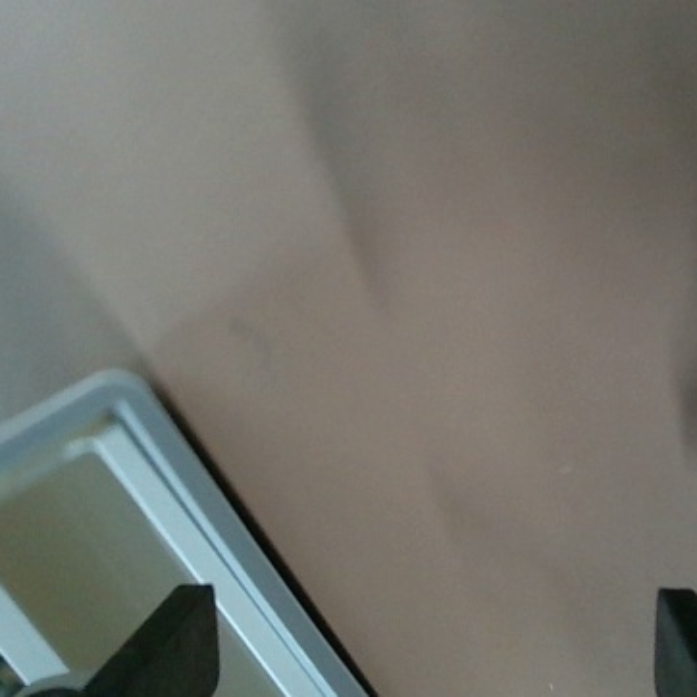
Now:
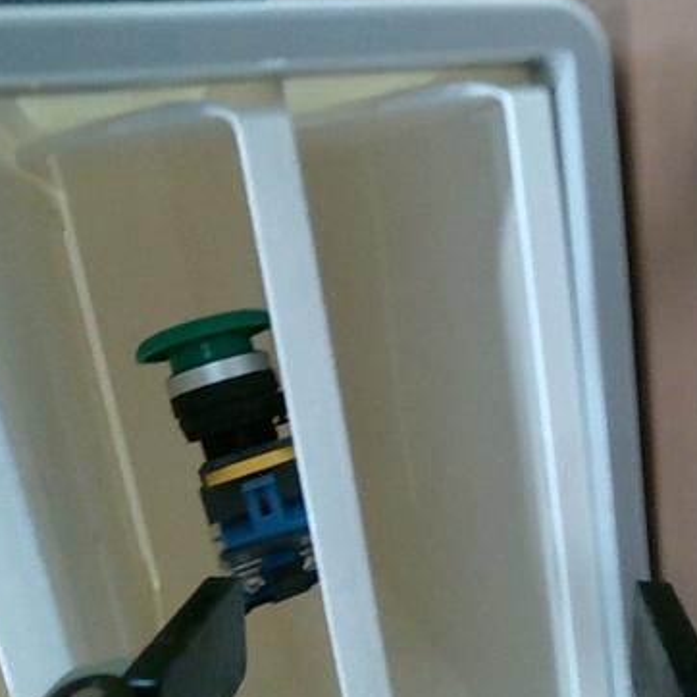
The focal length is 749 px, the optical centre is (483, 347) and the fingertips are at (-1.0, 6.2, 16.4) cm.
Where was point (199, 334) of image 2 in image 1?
out of view
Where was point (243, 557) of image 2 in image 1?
out of view
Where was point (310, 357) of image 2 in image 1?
[37, 660]
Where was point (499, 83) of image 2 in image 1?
[88, 434]
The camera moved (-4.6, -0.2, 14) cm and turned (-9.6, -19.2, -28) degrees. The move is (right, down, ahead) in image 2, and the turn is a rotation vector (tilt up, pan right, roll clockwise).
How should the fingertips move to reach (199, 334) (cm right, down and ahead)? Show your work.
Same point in image 1: out of view, so can't triangulate
Estimated depth ≈ 19.1 cm
Right of the camera = (x − centre x) × depth ÷ focal length = (199 − 483) × 19.1 ÷ 749 = -7.2 cm
Down from the camera = (y − centre y) × depth ÷ focal length = (334 − 347) × 19.1 ÷ 749 = -0.3 cm
From the fingertips = (right, down, depth) − fingertips = (-7.2, -0.3, 19.1) − (-1.0, 6.2, 16.4) = (-6.2, -6.5, 2.7) cm
Between the fingers? no
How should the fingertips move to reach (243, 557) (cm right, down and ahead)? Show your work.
Same point in image 1: out of view, so can't triangulate
Estimated depth ≈ 19.3 cm
Right of the camera = (x − centre x) × depth ÷ focal length = (243 − 483) × 19.3 ÷ 749 = -6.2 cm
Down from the camera = (y − centre y) × depth ÷ focal length = (557 − 347) × 19.3 ÷ 749 = 5.4 cm
From the fingertips = (right, down, depth) − fingertips = (-6.2, 5.4, 19.3) − (-1.0, 6.2, 16.4) = (-5.2, -0.8, 2.9) cm
Between the fingers? no
